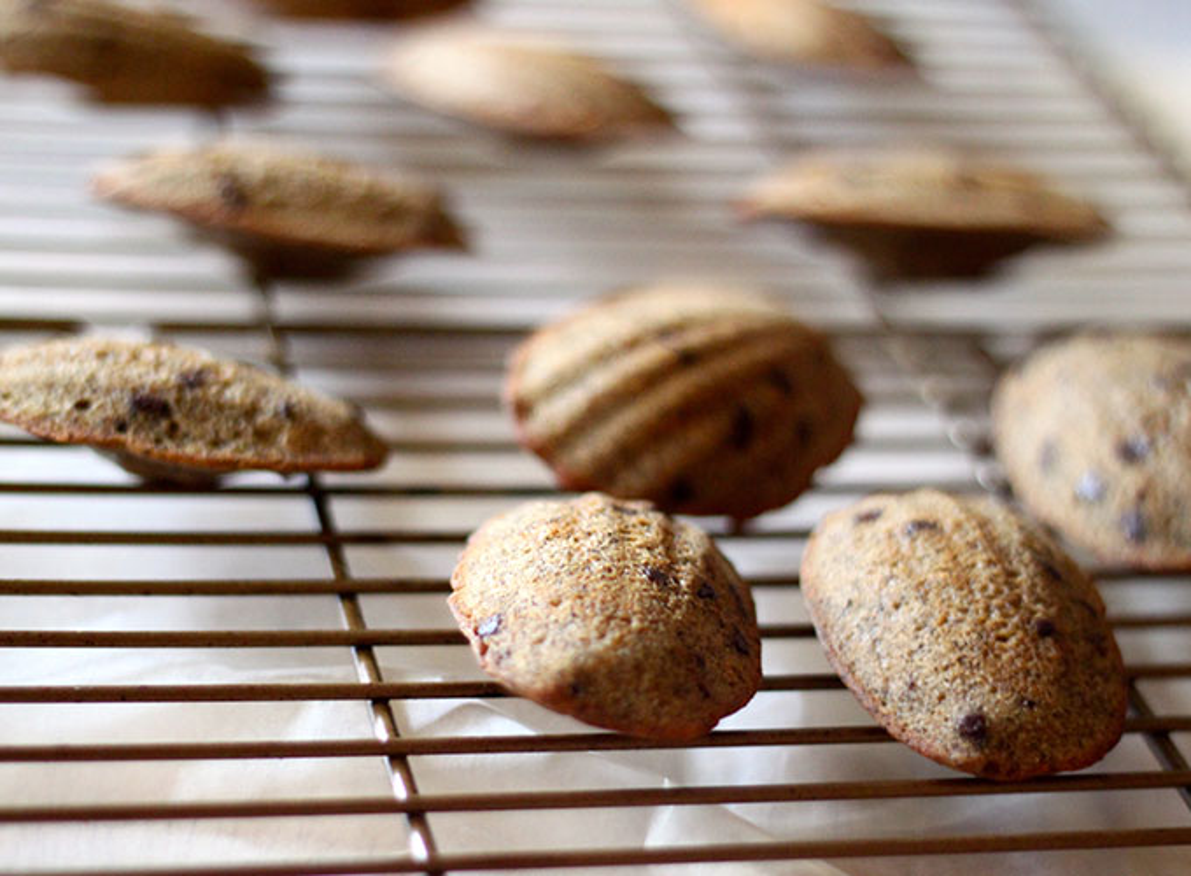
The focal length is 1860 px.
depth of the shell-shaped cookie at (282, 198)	35.6 cm.
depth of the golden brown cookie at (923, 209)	37.5 cm.
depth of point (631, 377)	34.6 cm.
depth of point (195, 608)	32.8 cm.
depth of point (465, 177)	45.4 cm.
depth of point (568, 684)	27.8 cm.
